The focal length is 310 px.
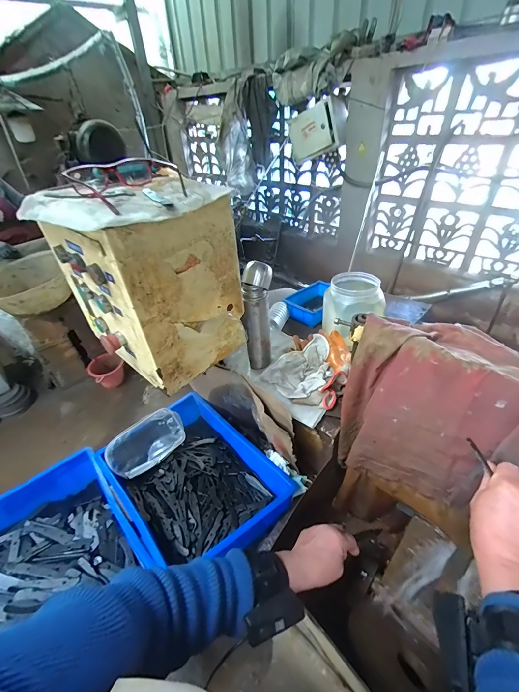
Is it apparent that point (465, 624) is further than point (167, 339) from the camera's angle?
No

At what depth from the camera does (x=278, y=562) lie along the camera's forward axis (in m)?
0.439

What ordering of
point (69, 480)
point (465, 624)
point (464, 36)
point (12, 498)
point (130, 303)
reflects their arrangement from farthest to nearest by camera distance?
point (464, 36) → point (69, 480) → point (12, 498) → point (130, 303) → point (465, 624)

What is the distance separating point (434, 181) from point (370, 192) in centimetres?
41.1

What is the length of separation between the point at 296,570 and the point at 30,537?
24.10 inches

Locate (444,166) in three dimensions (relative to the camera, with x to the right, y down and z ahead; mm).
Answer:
(1167, -1130, 1944)

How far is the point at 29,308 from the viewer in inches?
68.69

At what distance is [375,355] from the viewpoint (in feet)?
1.748

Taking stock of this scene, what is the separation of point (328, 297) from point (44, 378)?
2.037m

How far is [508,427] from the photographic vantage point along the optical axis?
412 mm

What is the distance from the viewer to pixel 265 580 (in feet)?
1.327

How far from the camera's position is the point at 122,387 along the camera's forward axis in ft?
6.806

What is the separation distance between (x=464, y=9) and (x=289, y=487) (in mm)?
2641

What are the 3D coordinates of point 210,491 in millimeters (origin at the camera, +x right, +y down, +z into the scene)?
(-120, 358, 756)

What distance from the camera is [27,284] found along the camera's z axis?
206.2 centimetres

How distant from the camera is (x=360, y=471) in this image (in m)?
0.559

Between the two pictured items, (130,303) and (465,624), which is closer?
(465,624)

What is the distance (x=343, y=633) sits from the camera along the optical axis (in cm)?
54.8

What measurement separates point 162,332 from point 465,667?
48.9cm

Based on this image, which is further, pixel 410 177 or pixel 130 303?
pixel 410 177

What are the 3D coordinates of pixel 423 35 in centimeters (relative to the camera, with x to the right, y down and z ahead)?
(91.1, -171.9, 170.7)

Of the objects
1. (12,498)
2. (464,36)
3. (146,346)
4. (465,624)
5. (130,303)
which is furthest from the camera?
(464,36)

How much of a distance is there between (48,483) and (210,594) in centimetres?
60.8
